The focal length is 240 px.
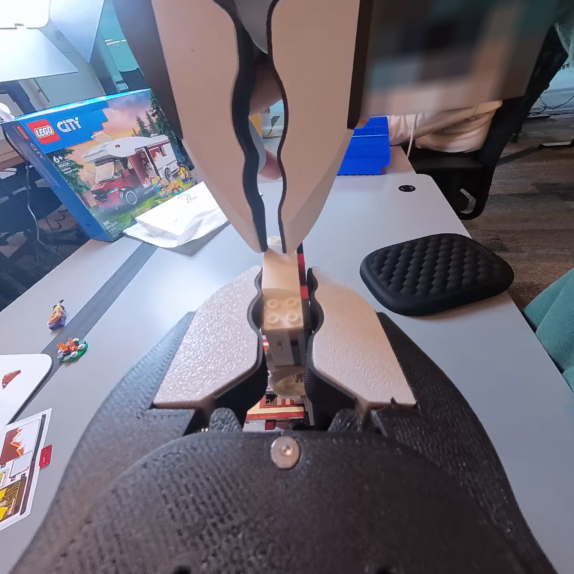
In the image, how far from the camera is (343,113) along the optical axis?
0.082 meters

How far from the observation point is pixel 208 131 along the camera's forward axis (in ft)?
0.297

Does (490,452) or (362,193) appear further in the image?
(362,193)

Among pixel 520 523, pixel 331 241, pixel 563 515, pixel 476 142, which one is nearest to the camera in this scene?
pixel 520 523

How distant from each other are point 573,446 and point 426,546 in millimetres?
276

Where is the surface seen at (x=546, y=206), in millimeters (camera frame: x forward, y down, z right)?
(1731, -577, 1868)

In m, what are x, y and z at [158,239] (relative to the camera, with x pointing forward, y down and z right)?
(0.497, -0.098, -0.265)

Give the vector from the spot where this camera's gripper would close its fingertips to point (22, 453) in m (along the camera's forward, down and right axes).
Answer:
(0.094, 0.174, -0.261)

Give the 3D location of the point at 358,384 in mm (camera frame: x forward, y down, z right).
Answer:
(68, 27, 20)

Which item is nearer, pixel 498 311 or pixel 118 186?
pixel 498 311

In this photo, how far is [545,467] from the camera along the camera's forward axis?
188 millimetres

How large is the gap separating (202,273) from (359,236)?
284mm

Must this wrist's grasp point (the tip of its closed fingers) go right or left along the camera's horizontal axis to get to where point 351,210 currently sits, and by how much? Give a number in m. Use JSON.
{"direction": "right", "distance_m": 0.133}

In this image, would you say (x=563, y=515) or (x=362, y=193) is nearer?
(x=563, y=515)

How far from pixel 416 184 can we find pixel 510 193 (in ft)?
6.735

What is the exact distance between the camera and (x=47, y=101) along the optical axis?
3.490 meters

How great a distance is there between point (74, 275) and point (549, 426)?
2.225 feet

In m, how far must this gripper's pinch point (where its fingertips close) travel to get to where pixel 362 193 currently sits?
0.484

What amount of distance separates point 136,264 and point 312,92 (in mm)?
472

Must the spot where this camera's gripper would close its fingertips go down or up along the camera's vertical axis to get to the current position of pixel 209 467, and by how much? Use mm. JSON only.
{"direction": "down", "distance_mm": 45}

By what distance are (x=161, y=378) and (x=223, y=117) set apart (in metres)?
0.091

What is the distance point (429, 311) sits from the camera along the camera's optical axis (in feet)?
0.970

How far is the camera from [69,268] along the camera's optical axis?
1.532 ft

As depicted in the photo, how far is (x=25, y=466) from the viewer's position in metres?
0.230

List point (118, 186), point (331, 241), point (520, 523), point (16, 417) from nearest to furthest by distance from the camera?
point (520, 523), point (16, 417), point (331, 241), point (118, 186)

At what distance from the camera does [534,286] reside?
49.22 inches

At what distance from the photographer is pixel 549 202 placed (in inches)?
69.38
